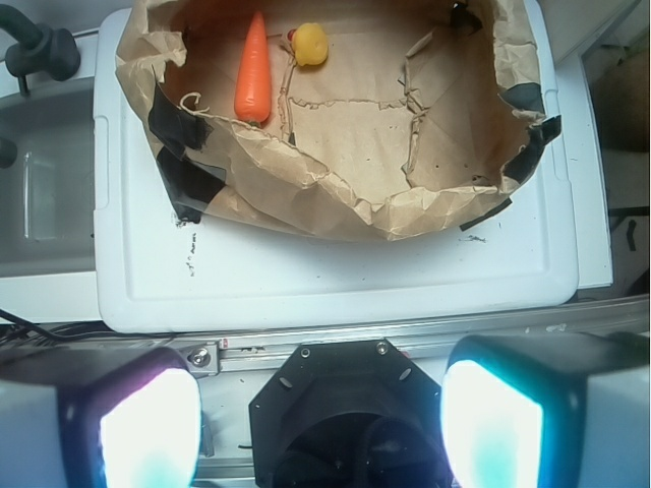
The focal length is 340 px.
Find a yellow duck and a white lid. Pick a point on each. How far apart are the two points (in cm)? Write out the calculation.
Yellow duck: pixel (310, 46), depth ~ 26.8 cm
White lid: pixel (306, 276), depth ~ 28.1 cm
Gap across the image ~ 18.9 cm
Depth gap = 28.1 - 26.8 = 1.3 cm
Straight-line distance = sqrt(gap across the image**2 + depth gap**2) = sqrt(18.9**2 + 1.3**2) = 18.9 cm
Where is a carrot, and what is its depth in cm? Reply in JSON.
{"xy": [251, 69], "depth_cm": 26.2}
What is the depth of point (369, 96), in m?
0.286
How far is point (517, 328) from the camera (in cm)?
27.5
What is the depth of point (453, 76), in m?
0.282
